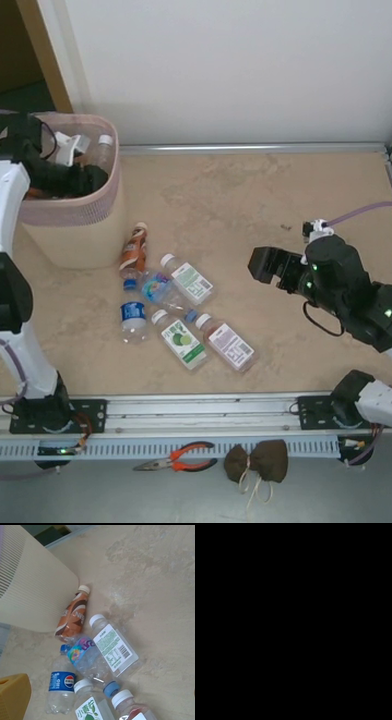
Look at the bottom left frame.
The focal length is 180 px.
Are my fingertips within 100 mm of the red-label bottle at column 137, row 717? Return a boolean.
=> False
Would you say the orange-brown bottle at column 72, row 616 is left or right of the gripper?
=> left
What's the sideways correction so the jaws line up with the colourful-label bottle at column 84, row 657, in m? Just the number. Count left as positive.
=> +0.062
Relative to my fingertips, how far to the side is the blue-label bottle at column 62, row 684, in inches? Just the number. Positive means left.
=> +4.3
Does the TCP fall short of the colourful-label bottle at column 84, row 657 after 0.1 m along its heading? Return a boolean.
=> True
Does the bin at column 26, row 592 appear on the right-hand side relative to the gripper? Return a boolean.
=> False
